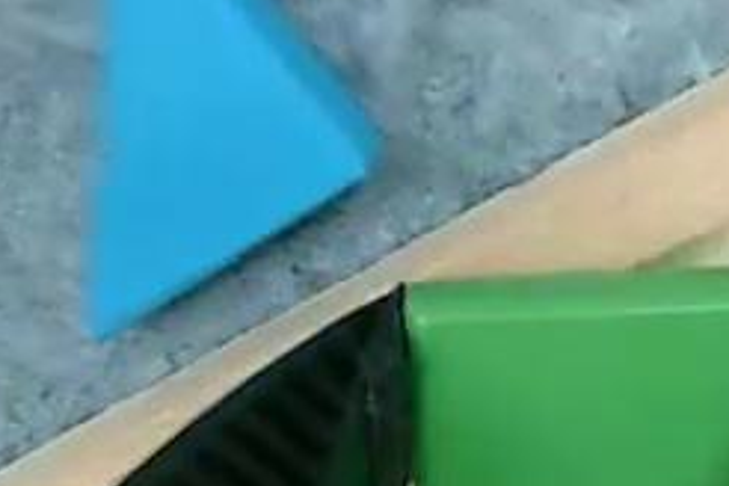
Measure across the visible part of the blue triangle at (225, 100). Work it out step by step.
True size ≈ 2.4 cm
Edges: (97, 91), (366, 111)
Apparent size = √((366 - 97)² + (111 - 91)²) = 270 px
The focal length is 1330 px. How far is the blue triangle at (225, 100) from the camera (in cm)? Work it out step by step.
Depth = focal length · true size / apparent size = 1330 · 2.4 / 270 = 11.8 cm
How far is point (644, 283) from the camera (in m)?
0.12
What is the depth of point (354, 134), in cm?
12.0
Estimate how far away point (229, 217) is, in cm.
12.2
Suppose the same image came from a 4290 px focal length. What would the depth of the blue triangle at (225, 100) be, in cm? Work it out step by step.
Depth = focal length · true size / apparent size = 4290 · 2.4 / 270 = 38.1 cm
